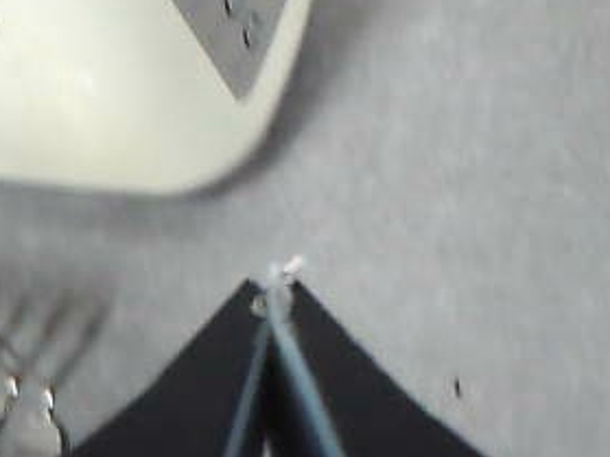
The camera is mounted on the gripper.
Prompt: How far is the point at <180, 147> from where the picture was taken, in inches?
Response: 15.5 in.

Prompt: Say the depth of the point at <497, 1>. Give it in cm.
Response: 44.0 cm.

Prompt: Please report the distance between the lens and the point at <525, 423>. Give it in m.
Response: 0.362 m.

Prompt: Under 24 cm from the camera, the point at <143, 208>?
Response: No.

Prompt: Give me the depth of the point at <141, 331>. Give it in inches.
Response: 16.7 in.

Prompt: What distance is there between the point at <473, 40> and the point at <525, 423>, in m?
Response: 0.169 m.

